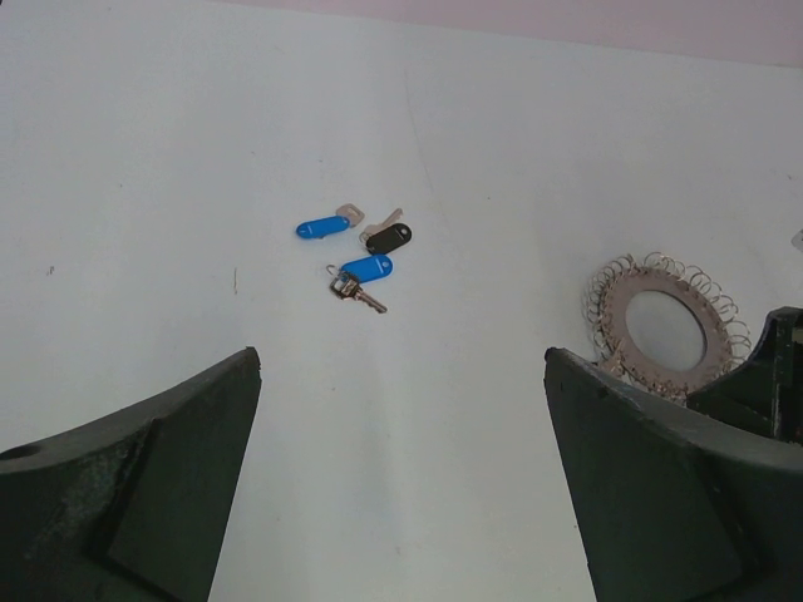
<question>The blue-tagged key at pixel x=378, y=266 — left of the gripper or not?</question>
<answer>yes</answer>
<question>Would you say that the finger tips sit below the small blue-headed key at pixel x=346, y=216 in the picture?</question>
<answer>Yes.</answer>
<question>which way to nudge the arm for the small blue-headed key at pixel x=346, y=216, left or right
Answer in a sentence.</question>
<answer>To grasp the small blue-headed key at pixel x=346, y=216, the jaws have to slide left.</answer>
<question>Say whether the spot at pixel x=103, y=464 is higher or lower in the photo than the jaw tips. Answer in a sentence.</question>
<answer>The spot at pixel x=103, y=464 is lower in the photo.</answer>
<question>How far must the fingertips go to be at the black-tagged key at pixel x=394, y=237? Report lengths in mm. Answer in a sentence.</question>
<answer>The straight-line distance between the gripper tips and the black-tagged key at pixel x=394, y=237 is 315 mm.</answer>
